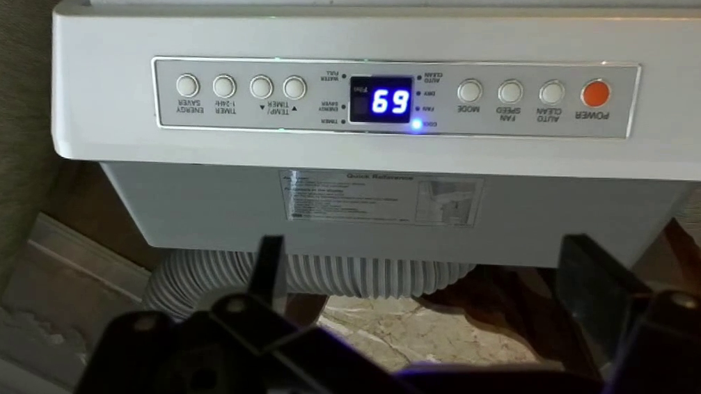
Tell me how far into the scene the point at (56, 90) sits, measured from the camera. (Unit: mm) Estimated at 355 mm.
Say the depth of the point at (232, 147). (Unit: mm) 355 mm.
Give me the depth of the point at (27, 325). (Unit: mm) It's roughly 1269 mm from the lens.
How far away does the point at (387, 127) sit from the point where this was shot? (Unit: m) Somewhere near 0.343 m.
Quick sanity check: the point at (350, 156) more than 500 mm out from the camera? nope
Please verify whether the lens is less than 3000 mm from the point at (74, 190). yep
